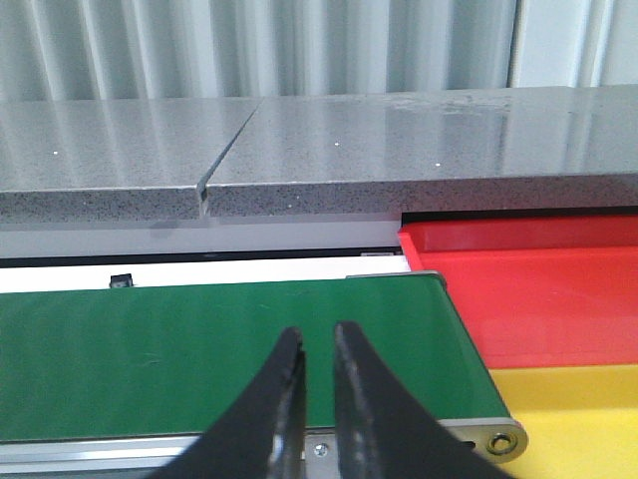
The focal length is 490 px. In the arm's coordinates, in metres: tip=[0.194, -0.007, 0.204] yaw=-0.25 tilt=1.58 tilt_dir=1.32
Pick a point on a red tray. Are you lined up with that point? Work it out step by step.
Red tray: pixel (543, 288)
Where the gripper would land, going straight down: (325, 361)
Gap right in the picture ≈ 0.197 m
Gap up in the picture ≈ 0.326 m
Picture right, in the arm's axes = (cos(yaw), sin(yaw)) = (cos(-0.25), sin(-0.25)) = (0.969, -0.247)
Picture up, in the arm's axes = (-sin(yaw), cos(yaw)) = (0.247, 0.969)
Move = gap right · picture right + gap up · picture up = 0.197 · (0.969, -0.247) + 0.326 · (0.247, 0.969) = (0.271, 0.267) m
New position = tip + move = (0.194, -0.007) + (0.271, 0.267) = (0.465, 0.260) m
Distance to move = √(0.271² + 0.267²) = 0.380 m
Lined up (within 0.02 m)? 0.380 ≥ 0.02, so no
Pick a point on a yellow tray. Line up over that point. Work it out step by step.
Yellow tray: pixel (576, 413)
Where the gripper would land, going straight down: (325, 361)
Gap right in the picture ≈ 0.151 m
Gap up in the picture ≈ 0.168 m (measured parallel to the ground, though from here the point appears below the landing spot)
Picture right, in the arm's axes = (cos(yaw), sin(yaw)) = (cos(-0.25), sin(-0.25)) = (0.969, -0.247)
Picture up, in the arm's axes = (-sin(yaw), cos(yaw)) = (0.247, 0.969)
Move = gap right · picture right + gap up · picture up = 0.151 · (0.969, -0.247) + 0.168 · (0.247, 0.969) = (0.188, 0.125) m
New position = tip + move = (0.194, -0.007) + (0.188, 0.125) = (0.382, 0.118) m
Distance to move = √(0.188² + 0.125²) = 0.226 m
Lined up to begin with (within 0.02 m)? 0.226 ≥ 0.02, so no
